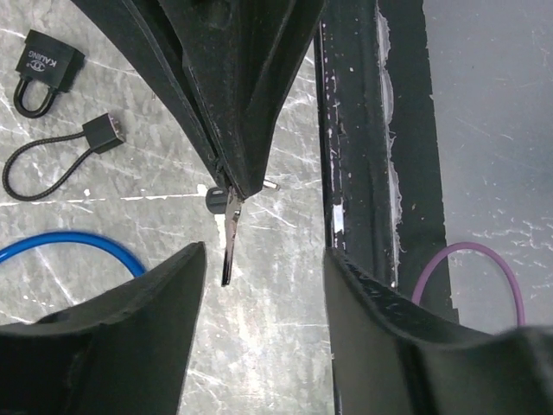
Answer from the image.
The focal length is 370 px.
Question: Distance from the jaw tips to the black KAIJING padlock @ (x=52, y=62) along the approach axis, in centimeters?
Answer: 28 centimeters

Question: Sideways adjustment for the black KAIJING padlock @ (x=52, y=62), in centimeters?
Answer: 24 centimeters to the left

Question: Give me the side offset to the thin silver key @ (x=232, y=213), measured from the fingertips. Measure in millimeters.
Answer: 13 millimeters to the left

